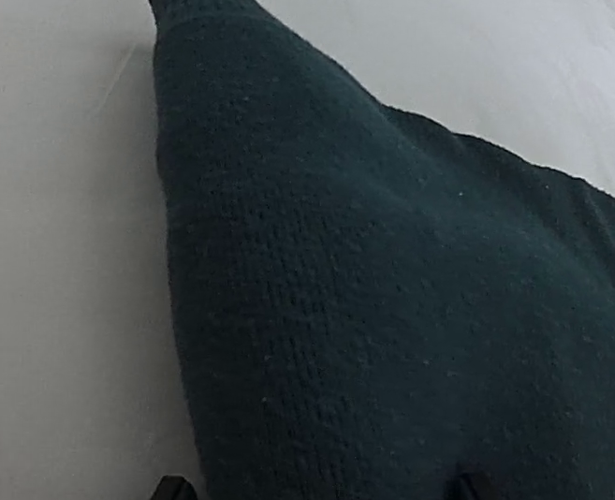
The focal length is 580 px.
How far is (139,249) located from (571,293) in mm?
125

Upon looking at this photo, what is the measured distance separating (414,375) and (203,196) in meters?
0.059

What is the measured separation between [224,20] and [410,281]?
9.9cm

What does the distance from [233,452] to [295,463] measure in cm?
1.1

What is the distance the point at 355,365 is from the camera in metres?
0.105

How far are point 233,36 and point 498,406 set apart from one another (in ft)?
0.404

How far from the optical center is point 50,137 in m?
0.161

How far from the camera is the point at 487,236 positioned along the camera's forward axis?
15.4 cm

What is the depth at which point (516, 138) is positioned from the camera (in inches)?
11.29

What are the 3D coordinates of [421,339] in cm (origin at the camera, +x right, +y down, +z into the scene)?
(2.4, 1.9, 11.8)

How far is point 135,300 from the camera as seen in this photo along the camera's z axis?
139 mm

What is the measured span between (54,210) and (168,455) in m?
0.074

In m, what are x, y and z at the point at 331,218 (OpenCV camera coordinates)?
(0.005, -0.007, 0.123)

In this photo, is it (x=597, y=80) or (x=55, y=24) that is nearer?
(x=55, y=24)

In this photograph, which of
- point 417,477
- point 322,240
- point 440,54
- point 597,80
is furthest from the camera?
point 597,80

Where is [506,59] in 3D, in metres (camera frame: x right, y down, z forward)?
(0.134, -0.134, 0.361)

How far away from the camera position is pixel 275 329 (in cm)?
10.4

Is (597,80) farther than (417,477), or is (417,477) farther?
(597,80)

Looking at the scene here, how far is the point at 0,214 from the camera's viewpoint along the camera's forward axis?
0.138m

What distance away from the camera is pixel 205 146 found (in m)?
0.132

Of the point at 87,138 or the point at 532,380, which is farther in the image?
the point at 87,138

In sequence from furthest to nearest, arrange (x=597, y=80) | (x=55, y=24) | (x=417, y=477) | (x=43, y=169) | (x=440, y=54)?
(x=597, y=80) > (x=440, y=54) > (x=55, y=24) > (x=43, y=169) > (x=417, y=477)

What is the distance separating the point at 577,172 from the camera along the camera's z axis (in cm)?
29.8
